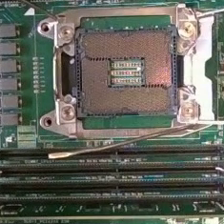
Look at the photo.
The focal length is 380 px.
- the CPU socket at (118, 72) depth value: 8.6 in.
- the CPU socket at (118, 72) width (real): 2.2 in.
